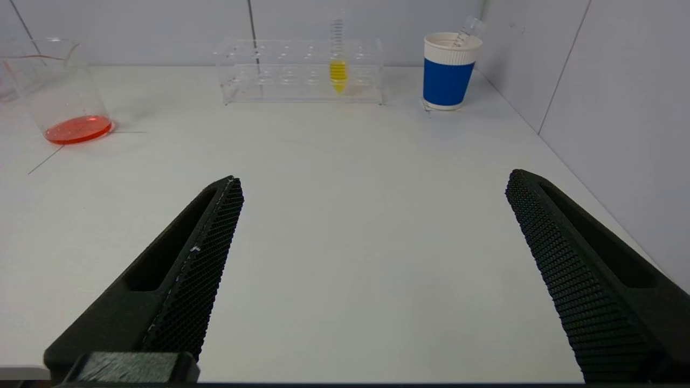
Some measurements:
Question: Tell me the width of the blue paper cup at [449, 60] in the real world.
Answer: 0.063 meters

